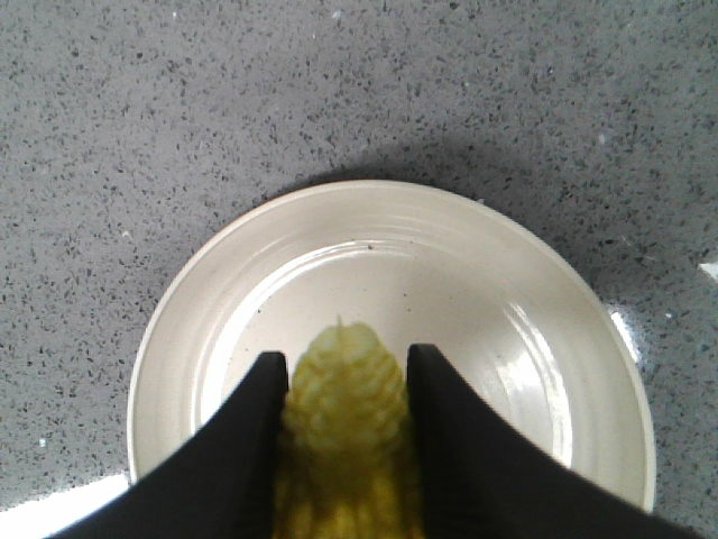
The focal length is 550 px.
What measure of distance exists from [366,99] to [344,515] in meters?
0.173

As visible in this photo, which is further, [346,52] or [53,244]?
[53,244]

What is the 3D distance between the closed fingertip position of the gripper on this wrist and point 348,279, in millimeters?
107

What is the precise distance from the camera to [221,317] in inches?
9.12

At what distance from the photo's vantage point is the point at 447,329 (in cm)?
21.9

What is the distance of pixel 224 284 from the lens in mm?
227

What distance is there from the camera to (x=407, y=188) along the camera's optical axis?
0.202m

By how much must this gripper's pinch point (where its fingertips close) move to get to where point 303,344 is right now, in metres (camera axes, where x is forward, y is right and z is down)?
(0.110, -0.018, 0.010)

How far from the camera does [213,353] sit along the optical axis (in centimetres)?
23.4

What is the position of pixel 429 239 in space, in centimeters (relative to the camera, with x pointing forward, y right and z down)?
(21.4, 3.2, -0.3)

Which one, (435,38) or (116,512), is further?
(435,38)

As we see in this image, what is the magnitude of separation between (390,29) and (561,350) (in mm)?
145

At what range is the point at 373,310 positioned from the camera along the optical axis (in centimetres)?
22.5

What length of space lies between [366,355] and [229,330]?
0.141 m

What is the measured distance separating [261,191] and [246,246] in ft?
0.106

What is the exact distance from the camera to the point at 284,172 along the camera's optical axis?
0.788ft

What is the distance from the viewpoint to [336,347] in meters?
0.104

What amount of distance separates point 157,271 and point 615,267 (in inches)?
7.60

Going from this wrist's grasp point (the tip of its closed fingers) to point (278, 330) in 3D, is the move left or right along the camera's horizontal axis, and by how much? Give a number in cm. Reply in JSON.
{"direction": "left", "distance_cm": 2.8}

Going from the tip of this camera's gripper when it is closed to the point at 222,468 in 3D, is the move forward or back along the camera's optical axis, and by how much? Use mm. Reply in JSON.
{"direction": "back", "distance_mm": 47}

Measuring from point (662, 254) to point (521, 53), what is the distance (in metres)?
0.094

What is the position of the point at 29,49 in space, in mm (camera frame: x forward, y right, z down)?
(267, -151, -95)

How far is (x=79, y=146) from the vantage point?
0.261 metres

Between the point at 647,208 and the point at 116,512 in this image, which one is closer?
the point at 116,512

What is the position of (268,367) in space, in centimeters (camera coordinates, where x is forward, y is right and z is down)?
(10.4, -1.4, 2.3)

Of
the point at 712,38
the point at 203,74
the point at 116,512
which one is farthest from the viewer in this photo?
the point at 203,74

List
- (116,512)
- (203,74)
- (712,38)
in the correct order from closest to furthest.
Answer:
(116,512) → (712,38) → (203,74)
